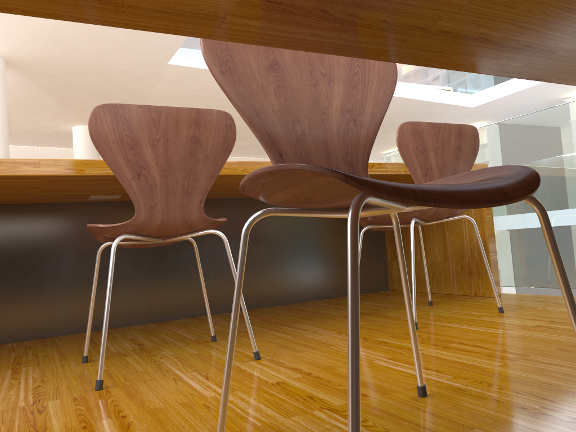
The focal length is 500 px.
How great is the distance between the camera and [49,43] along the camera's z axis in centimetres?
551

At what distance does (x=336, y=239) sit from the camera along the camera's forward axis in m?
2.73

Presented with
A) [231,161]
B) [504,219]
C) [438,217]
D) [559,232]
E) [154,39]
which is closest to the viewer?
[231,161]

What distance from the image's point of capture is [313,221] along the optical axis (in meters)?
2.67

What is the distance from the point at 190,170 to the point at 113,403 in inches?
23.7

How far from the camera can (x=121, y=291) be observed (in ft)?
7.19

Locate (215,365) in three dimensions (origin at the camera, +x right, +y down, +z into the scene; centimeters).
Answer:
(-19, 40, 133)

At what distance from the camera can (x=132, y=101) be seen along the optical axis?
7.59 metres

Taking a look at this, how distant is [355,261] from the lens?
50 centimetres

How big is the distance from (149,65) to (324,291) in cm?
480

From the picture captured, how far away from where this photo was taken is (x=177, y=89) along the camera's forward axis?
725 cm

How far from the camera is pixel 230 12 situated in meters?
0.53

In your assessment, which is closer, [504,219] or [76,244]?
[76,244]

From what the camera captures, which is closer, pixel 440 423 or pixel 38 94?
pixel 440 423

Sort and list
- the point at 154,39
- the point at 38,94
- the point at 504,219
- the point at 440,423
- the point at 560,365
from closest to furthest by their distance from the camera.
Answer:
the point at 440,423 → the point at 560,365 → the point at 504,219 → the point at 154,39 → the point at 38,94

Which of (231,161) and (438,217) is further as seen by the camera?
(438,217)

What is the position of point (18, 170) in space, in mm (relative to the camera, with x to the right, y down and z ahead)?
(-759, -129, 1404)

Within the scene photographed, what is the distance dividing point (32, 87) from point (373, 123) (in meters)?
6.92

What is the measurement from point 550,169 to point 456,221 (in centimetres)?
47

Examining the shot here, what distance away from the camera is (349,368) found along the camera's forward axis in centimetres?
48

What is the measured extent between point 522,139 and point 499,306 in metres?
0.83

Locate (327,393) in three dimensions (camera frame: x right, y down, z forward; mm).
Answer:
(81, 360, 1013)

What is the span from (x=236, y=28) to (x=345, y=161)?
14.0 inches
